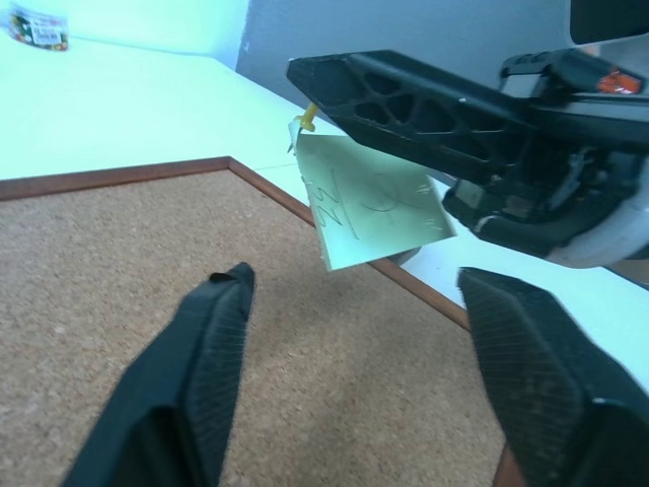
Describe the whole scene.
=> A black robot gripper holds a yellow pushpin with a pale green note hanging from it, above a cork board with a brown frame. Two dark gripper fingers reach in from the bottom of the view. The board lies on a white surface, with a small container in the far corner.
Please tell me the depth of the green note at (369, 204) as seen from the camera. [inches]
=> 5.8 inches
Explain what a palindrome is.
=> A palindrome is a word or phrase that reads the same forwards and backwards.
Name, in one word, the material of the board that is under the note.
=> Cork
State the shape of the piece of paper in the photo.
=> The paper is roughly square.
